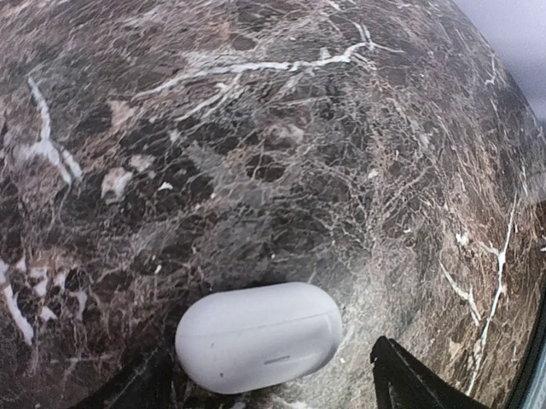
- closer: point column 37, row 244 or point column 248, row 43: Point column 37, row 244
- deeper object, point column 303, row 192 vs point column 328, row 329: Point column 303, row 192
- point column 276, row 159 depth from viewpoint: 14 centimetres
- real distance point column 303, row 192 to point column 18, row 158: 14 centimetres
